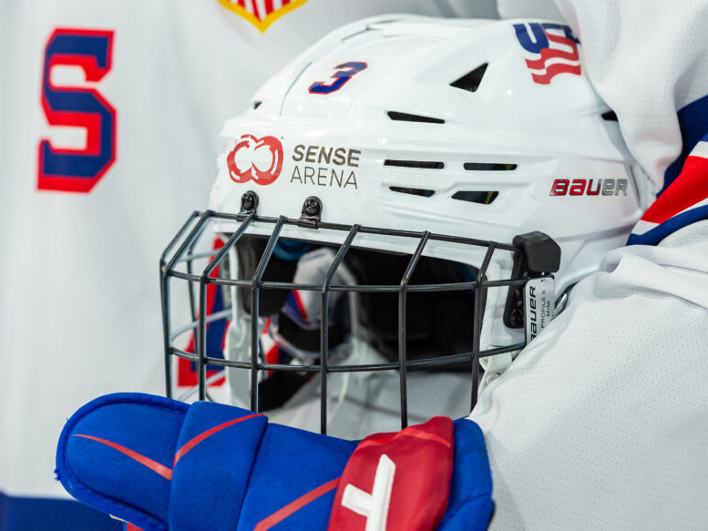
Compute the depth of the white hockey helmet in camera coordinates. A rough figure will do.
78 centimeters.
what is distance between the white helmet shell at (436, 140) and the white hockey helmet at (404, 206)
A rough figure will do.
4 centimeters.
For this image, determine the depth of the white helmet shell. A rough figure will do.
78 centimeters.
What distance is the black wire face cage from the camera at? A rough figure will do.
78 centimeters.
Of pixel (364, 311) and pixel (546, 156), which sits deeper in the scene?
Pixel (364, 311).
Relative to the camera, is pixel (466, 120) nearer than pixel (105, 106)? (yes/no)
Yes.
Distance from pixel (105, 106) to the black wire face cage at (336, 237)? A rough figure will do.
31 centimeters.
